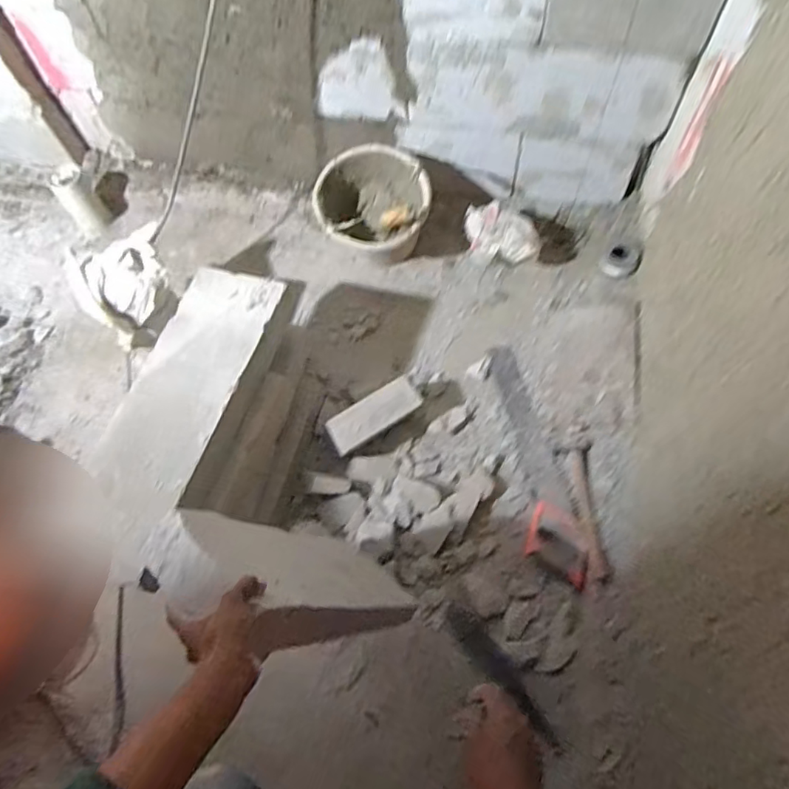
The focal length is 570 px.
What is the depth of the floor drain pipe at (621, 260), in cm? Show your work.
Edges: (600, 260), (642, 260)
Real size across the view: about 10.2 cm
Size in pixels = 642 - 600 = 42 px
Distance from the camera = focal length * real size / size in pixels = 570 * 10.2 / 42 = 138.4 cm
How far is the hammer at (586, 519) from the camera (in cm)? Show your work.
Edges: (575, 445), (598, 583)
Real size across the view: about 29.0 cm
Size in pixels = sqrt((598 - 575)^2 + (583 - 445)^2) = 140 px
Distance from the camera = focal length * real size / size in pixels = 570 * 29.0 / 140 = 118.1 cm
